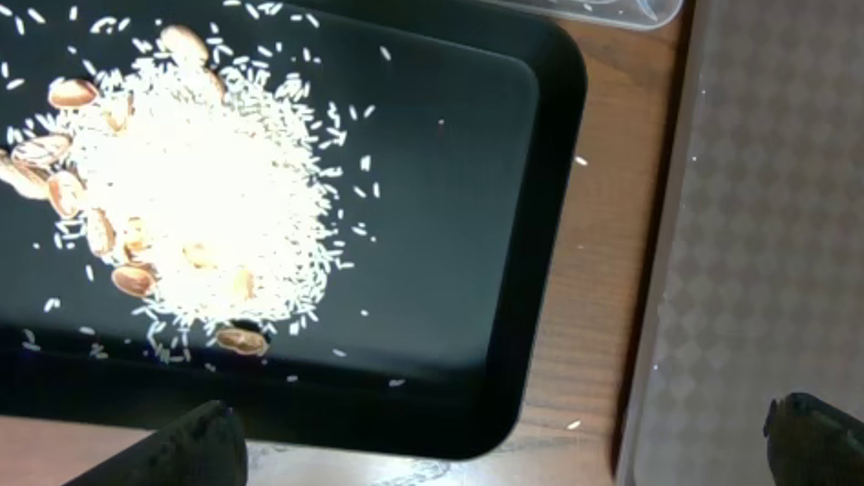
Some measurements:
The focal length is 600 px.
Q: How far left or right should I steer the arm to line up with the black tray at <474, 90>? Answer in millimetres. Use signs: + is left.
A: +12
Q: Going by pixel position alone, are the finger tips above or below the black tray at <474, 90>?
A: below
